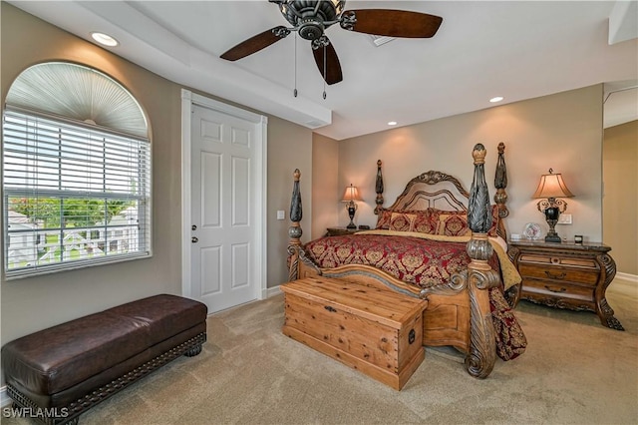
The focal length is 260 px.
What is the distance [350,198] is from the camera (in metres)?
4.98

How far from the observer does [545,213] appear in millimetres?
3240

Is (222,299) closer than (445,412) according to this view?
No

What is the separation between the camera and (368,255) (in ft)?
8.51

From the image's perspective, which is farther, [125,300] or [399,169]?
[399,169]

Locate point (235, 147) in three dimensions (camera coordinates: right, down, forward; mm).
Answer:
(-1055, -828, 3359)

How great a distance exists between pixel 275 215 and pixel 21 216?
8.12 ft

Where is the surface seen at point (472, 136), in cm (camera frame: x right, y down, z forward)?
(225, -112, 390)

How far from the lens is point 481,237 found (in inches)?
75.2

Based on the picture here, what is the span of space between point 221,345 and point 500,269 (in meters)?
2.64

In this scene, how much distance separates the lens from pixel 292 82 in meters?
3.12

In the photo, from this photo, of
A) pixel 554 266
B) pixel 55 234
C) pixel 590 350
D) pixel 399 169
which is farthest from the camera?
pixel 399 169

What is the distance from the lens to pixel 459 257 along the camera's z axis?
7.17 feet

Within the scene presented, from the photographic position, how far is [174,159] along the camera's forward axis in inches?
106

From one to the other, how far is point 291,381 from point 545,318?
9.54 ft

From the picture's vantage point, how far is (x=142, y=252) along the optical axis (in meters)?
2.43

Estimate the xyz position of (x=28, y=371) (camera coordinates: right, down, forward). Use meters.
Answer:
(-1.58, 0.86, 1.44)

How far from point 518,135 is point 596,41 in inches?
54.7

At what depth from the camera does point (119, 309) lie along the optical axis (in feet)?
6.83

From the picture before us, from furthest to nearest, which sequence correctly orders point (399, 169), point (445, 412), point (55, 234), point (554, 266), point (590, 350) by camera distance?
point (399, 169) → point (554, 266) → point (590, 350) → point (55, 234) → point (445, 412)

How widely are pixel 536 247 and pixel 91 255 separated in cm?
442

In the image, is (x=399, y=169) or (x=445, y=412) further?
(x=399, y=169)

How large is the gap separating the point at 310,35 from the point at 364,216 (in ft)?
12.7
